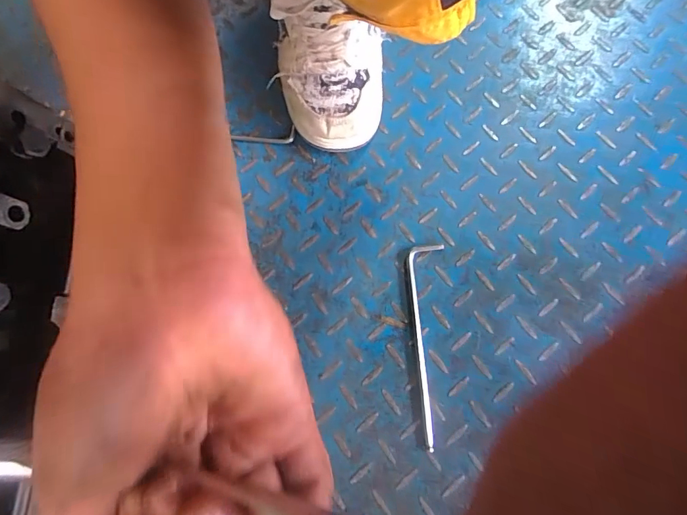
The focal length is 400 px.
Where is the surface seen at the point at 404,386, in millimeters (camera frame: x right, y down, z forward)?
(55, 116, 359)

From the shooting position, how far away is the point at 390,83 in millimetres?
448

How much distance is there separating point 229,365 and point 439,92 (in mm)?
397

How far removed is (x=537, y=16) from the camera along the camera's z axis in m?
0.45

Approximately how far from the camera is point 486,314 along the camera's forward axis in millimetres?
365

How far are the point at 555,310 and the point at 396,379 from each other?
0.520 feet

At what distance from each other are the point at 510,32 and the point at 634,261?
0.936 feet

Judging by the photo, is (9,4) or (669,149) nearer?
(669,149)

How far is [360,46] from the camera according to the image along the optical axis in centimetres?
39.3

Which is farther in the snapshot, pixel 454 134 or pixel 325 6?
pixel 454 134

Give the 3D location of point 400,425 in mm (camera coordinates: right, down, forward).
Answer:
(51, 147, 351)

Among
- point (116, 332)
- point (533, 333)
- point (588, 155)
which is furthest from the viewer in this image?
point (588, 155)

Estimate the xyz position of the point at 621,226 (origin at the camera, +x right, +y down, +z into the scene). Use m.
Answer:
(0.269, -0.029, 0.378)

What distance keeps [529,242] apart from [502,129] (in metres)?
0.13

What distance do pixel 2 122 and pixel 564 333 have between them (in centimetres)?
43.4

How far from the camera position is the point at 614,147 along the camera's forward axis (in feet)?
1.30

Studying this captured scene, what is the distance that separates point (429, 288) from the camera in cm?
37.8

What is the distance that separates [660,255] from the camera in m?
0.36

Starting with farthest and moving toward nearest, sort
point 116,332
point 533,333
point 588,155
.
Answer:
point 588,155
point 533,333
point 116,332

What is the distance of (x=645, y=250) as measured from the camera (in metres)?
0.37

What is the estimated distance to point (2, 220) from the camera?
0.23 meters

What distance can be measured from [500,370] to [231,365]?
28.4cm
